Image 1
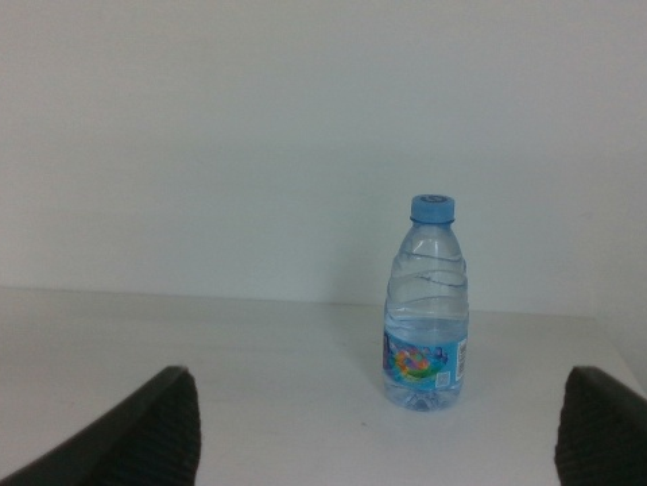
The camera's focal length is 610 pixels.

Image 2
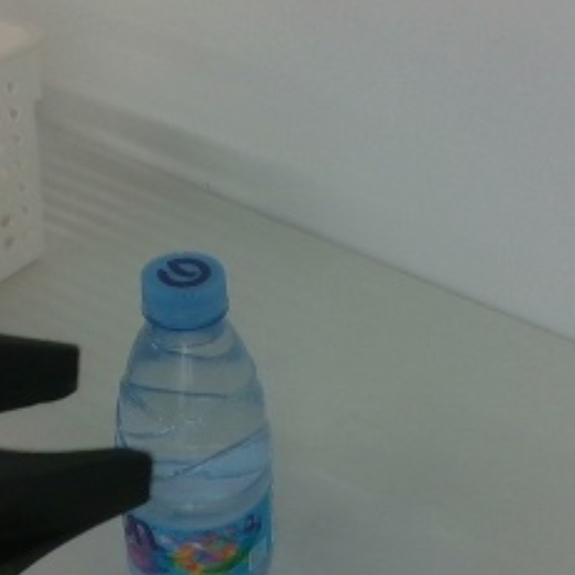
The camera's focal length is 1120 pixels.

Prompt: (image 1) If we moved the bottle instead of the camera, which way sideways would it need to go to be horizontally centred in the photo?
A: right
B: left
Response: B

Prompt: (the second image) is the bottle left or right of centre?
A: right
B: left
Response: B

